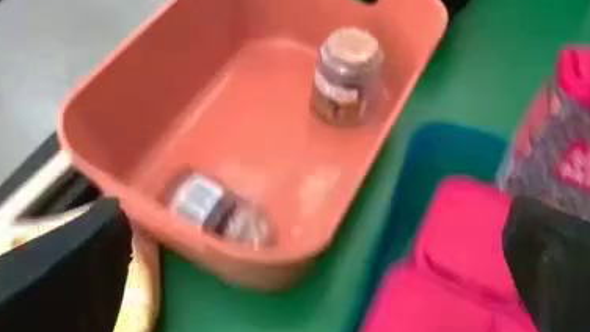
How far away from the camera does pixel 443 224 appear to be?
0.695 feet

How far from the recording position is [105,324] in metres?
0.092

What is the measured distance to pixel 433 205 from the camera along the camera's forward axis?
0.218 meters

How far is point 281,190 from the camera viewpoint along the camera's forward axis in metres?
0.312

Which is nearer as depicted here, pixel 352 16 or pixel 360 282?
pixel 360 282

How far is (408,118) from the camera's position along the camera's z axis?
354mm

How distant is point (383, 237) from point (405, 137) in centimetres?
8.1

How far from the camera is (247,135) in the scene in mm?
333

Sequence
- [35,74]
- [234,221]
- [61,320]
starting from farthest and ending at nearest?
[35,74] > [234,221] > [61,320]

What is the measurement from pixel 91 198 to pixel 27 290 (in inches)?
9.14

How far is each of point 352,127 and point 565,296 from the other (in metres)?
0.251

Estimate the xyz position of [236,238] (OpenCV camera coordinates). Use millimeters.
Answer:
(-31, 37, 263)

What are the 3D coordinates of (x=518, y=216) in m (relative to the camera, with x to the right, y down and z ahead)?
(0.044, 0.010, 0.103)

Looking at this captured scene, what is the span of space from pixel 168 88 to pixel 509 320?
8.70 inches

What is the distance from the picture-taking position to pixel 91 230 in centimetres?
8.7

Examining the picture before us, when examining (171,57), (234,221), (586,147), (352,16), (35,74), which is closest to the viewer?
(586,147)

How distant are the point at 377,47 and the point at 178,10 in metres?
0.120

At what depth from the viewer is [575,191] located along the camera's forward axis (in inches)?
8.72

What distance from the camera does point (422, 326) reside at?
0.617 ft

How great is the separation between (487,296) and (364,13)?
0.662ft

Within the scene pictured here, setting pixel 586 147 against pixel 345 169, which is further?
pixel 345 169

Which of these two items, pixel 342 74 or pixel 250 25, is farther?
pixel 250 25

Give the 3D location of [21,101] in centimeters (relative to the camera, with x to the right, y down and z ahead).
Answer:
(-76.7, -18.2, 137.2)
